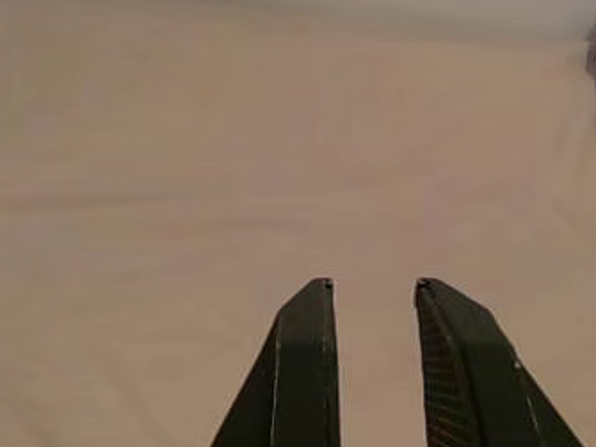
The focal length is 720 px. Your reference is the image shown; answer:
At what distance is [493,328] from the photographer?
0.090 metres

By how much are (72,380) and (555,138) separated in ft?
1.631

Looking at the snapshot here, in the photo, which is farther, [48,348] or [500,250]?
[500,250]

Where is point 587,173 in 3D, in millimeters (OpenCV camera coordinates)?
(268, -46, 664)

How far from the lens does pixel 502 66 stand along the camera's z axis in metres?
0.798

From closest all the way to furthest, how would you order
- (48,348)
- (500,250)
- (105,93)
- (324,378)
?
1. (324,378)
2. (48,348)
3. (500,250)
4. (105,93)

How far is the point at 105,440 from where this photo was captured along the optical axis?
45.2 centimetres

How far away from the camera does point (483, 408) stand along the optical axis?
0.255 ft

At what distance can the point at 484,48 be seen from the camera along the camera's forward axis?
2.694ft

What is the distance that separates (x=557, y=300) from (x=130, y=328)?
320 mm

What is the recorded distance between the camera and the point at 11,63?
2.547 ft

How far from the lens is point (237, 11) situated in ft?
2.821

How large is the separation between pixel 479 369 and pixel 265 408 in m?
0.025

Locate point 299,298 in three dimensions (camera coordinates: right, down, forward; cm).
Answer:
(0.0, 1.0, 9.8)

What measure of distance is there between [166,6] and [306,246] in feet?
1.393

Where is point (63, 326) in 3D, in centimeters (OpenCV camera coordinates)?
(-16.6, 7.3, 51.6)

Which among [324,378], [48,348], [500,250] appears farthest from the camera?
[500,250]

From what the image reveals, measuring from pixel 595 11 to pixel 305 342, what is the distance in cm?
84.5

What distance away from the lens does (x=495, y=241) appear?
59.5 centimetres

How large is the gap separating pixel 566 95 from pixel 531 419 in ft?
2.455

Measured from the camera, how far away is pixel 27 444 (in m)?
0.448

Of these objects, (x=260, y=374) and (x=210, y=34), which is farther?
(x=210, y=34)

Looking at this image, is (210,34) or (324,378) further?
(210,34)
